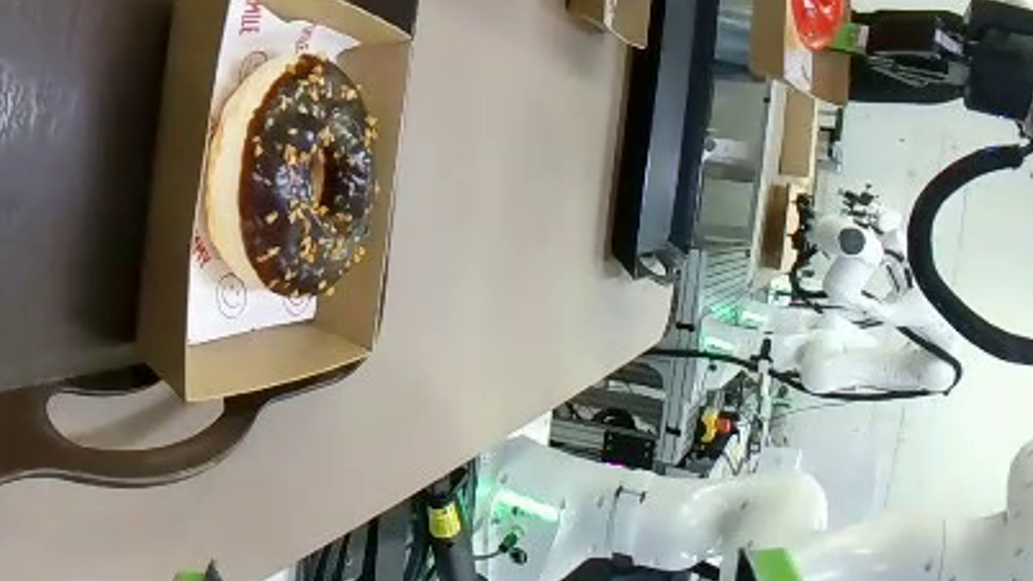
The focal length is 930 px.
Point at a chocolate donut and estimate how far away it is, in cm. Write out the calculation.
Location: (291, 158)
Edge pixels: (285, 296), (295, 58)
Size in pixels = √((295 - 285)² + (296 - 58)²) = 238 px
Actual size ≈ 9.0 cm
Distance from the camera = focal length · actual size / size in pixels = 930 · 9.0 / 238 = 35.2 cm
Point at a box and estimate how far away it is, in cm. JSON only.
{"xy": [291, 353], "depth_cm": 37.2}
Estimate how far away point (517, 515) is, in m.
1.084
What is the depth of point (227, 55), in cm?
28.7
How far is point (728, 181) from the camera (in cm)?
275.7
